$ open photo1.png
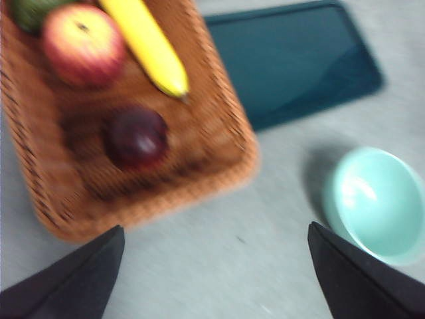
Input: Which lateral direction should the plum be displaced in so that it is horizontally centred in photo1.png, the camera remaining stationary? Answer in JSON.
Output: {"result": "right"}
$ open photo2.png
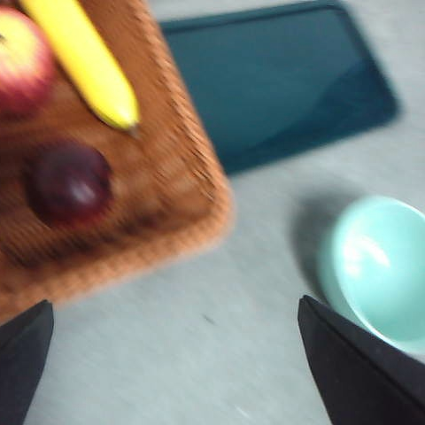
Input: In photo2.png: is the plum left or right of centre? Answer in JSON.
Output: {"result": "left"}
